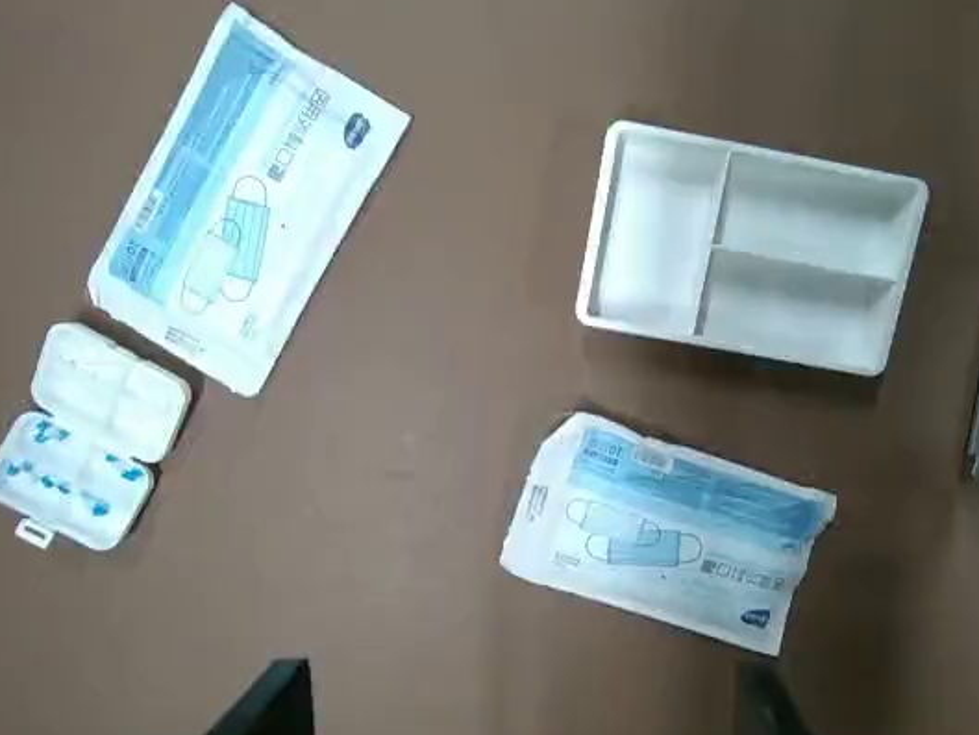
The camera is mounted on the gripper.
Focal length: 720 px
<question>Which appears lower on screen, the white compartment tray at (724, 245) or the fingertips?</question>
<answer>the fingertips</answer>
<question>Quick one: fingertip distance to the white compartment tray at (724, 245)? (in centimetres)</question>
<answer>44.6 cm</answer>
